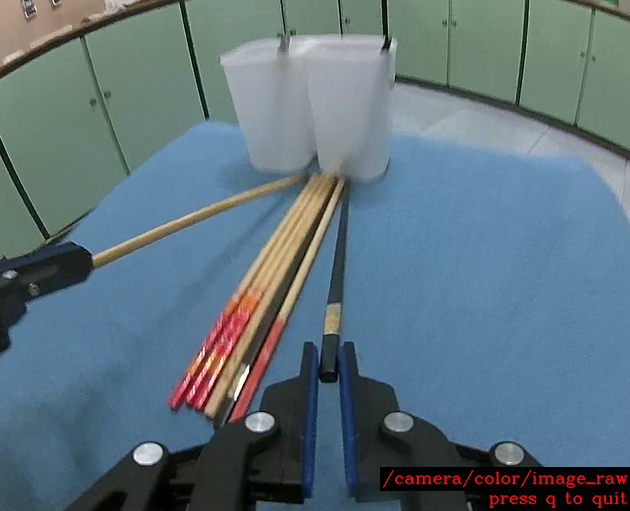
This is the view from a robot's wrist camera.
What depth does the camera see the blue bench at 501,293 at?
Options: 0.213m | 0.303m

0.213m

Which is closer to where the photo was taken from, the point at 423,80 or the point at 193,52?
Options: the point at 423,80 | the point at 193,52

the point at 193,52

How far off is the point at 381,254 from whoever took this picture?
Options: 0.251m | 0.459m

0.251m

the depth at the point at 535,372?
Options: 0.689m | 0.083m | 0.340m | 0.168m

0.168m

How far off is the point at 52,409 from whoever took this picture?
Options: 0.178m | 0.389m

0.178m

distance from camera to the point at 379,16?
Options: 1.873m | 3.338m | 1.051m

1.873m

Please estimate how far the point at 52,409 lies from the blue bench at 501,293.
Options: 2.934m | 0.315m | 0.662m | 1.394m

0.315m

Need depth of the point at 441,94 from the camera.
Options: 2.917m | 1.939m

1.939m

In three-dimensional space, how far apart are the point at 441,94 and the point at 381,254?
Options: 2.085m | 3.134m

2.085m

